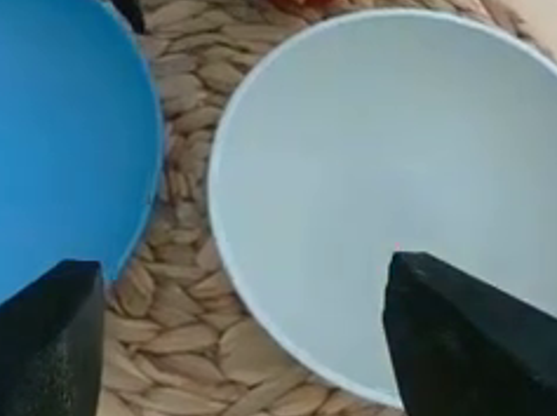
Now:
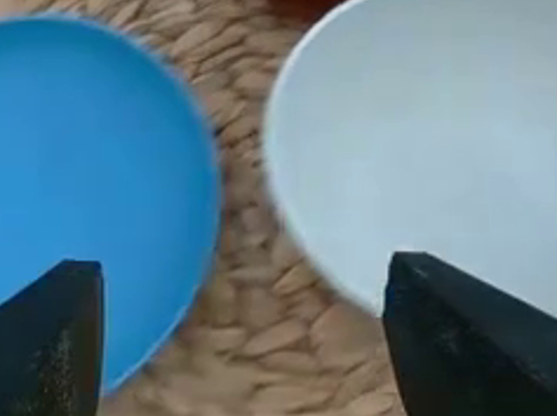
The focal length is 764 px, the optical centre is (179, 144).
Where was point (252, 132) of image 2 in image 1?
[209, 125]
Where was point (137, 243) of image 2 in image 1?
[66, 216]
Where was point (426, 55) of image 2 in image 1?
[396, 89]
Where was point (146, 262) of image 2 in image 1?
[71, 237]
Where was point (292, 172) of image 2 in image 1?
[234, 184]
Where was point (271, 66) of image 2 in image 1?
[242, 62]
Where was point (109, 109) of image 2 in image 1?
[66, 71]
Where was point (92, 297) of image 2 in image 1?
on the gripper
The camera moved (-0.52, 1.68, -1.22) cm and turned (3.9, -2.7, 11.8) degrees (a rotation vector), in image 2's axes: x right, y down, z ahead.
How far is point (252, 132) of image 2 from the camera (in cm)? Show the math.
Match in image 1: (209, 125)
Lens distortion: small
Corrected for the turn = (209, 125) rotated by (-3.9, 2.7, -11.8) degrees = (246, 167)
Shift in y = 167 - 132 = 35 px
Pixels from centre = 167 - 144 = 23 px
Depth = (focal length * move down - pixels from centre * move ahead) / shift = (764 * 1.68 - 23 * (-1.22)) / 35 = (1283.52 - (-28.06)) / 35 = 1311.58 / 35 = 37.5 cm
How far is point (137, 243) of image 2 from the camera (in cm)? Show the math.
Match in image 1: (66, 216)
Lens distortion: small
Corrected for the turn = (66, 216) rotated by (-3.9, 2.7, -11.8) degrees = (124, 286)
Shift in y = 286 - 243 = 43 px
Pixels from centre = 286 - 144 = 142 px
Depth = (focal length * move down - pixels from centre * move ahead) / shift = (764 * 1.68 - 142 * (-1.22)) / 43 = (1283.52 - (-173.24)) / 43 = 1456.76 / 43 = 33.9 cm
